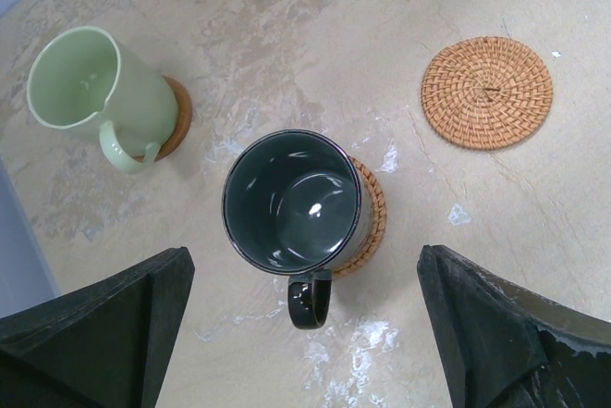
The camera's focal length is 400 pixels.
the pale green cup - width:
7.7 centimeters
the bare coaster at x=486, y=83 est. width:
9.9 centimeters
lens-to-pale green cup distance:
34.4 centimeters
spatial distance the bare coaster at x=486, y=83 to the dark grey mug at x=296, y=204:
18.2 centimeters
